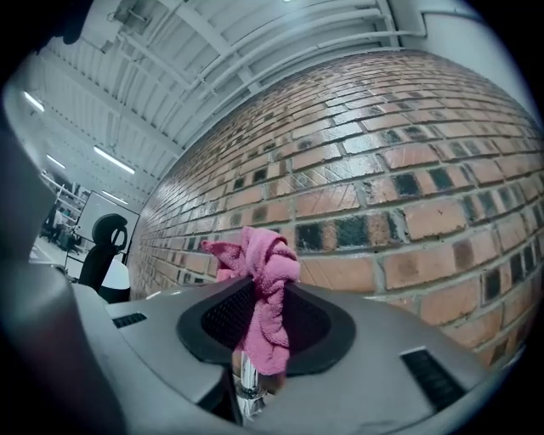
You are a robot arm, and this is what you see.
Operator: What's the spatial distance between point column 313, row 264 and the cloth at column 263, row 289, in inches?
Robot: 4.6 inches.
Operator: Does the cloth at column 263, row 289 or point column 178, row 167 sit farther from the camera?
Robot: Point column 178, row 167.
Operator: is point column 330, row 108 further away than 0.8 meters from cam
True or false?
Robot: False.
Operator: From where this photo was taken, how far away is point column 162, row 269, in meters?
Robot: 0.480 meters.
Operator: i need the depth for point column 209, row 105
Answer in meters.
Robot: 1.361 meters.
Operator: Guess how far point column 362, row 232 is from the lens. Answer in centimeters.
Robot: 16.3 centimeters.
